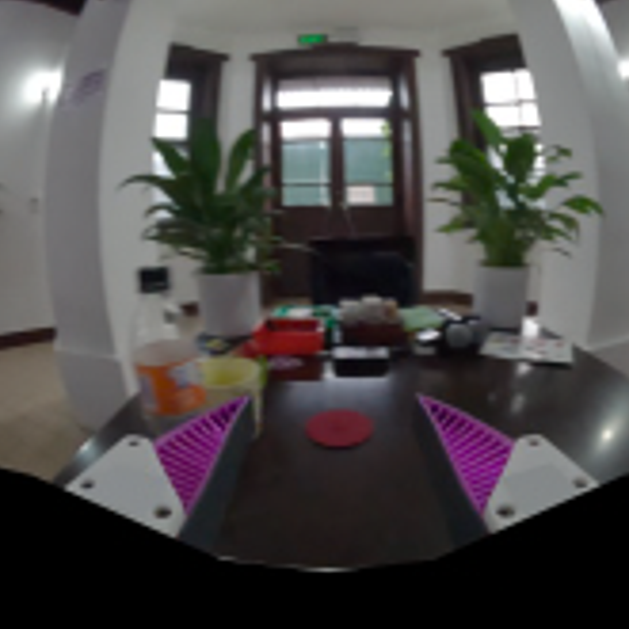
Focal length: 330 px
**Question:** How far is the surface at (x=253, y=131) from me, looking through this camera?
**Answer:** 68.2 cm

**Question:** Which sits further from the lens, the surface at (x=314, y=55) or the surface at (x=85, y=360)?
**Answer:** the surface at (x=314, y=55)

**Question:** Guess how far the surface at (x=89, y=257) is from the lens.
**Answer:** 117.6 cm

